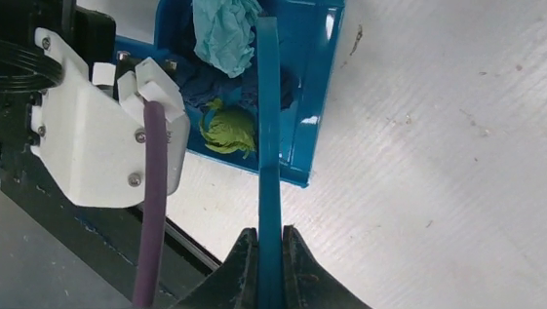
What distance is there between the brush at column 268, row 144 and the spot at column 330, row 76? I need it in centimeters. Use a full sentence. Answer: The straight-line distance between the brush at column 268, row 144 and the spot at column 330, row 76 is 15.1 centimeters.
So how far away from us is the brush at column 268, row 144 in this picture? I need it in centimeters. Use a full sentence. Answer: From the look of it, the brush at column 268, row 144 is 11.9 centimeters from the camera.
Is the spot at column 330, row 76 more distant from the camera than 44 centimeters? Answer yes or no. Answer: no
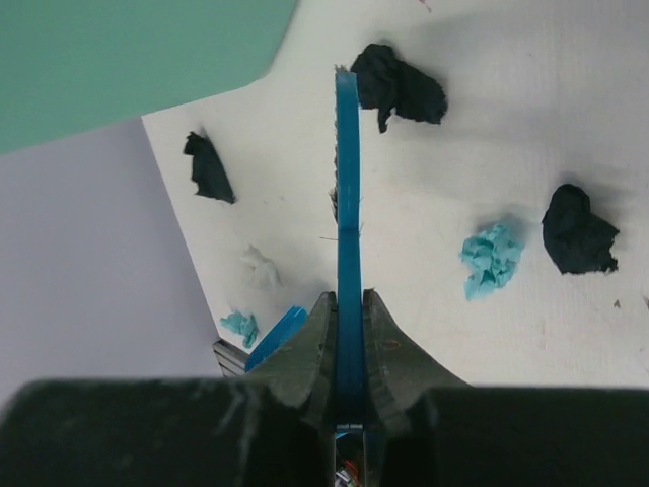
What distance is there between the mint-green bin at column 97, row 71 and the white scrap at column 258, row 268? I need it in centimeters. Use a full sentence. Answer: The straight-line distance between the mint-green bin at column 97, row 71 and the white scrap at column 258, row 268 is 31.4 centimeters.
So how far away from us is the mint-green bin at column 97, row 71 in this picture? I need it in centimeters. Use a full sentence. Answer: From the look of it, the mint-green bin at column 97, row 71 is 23.6 centimeters from the camera.
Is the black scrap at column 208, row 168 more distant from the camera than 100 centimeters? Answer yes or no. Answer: no
